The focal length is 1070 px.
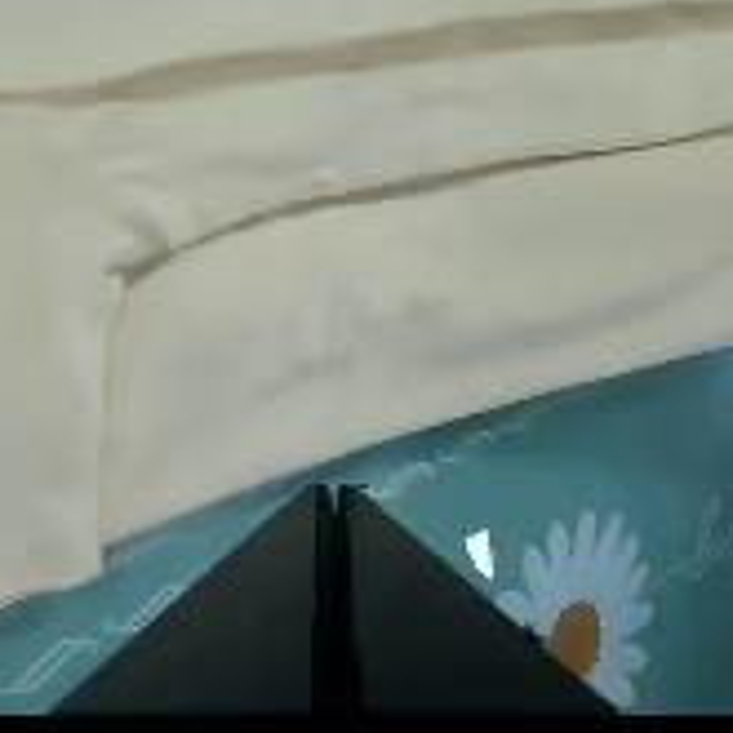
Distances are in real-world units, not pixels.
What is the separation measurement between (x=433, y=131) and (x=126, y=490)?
0.168 meters

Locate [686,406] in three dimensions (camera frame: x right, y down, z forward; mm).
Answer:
(155, 19, 520)

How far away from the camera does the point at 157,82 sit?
0.305 m

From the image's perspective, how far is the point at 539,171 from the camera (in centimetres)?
42.7

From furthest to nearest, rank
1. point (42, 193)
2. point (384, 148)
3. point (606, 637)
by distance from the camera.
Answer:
point (606, 637) → point (384, 148) → point (42, 193)

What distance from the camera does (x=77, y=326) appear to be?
0.975 ft

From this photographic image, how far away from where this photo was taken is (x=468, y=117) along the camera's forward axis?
0.394 metres

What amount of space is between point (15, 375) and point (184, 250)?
63mm

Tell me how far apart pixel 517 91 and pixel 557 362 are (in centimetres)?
11.3

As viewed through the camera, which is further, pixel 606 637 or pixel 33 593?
pixel 606 637

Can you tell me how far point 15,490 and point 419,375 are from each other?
0.514ft

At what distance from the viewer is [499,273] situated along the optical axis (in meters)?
0.416

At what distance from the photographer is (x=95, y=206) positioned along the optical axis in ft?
0.974

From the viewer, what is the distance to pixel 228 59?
0.320m

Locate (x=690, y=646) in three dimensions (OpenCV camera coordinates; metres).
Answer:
(0.162, 0.140, 0.537)

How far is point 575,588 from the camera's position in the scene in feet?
1.538

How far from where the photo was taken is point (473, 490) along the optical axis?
1.372ft

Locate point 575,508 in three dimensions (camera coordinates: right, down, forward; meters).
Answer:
(0.090, 0.062, 0.464)

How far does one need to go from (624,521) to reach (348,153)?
231 millimetres

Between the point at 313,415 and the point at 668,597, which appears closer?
the point at 313,415

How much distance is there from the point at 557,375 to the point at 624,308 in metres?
0.053

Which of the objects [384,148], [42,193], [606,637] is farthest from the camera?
[606,637]
